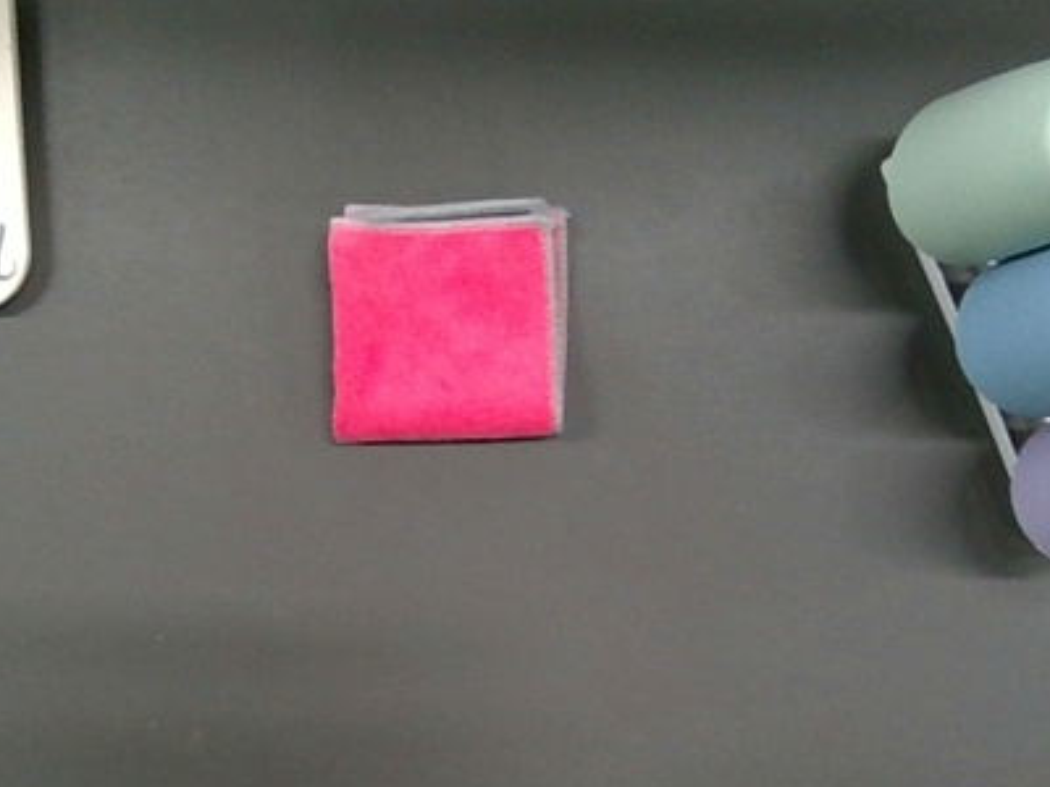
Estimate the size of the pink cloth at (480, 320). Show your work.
True size ≈ 11.8 cm
Edge pixels: (333, 324), (564, 319)
Size in the image = √((564 − 333)² + (324 − 319)²) = 231 px
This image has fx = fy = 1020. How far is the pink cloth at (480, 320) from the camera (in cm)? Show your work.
Depth = focal length × true size ÷ size in the image = 1020 × 11.8 ÷ 231 = 52.1 cm
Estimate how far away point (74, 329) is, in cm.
55.7
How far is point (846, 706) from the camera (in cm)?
55.8
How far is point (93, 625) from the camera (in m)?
0.59
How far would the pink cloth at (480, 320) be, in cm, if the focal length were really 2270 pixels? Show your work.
Depth = focal length × true size ÷ size in the image = 2270 × 11.8 ÷ 231 = 116.0 cm
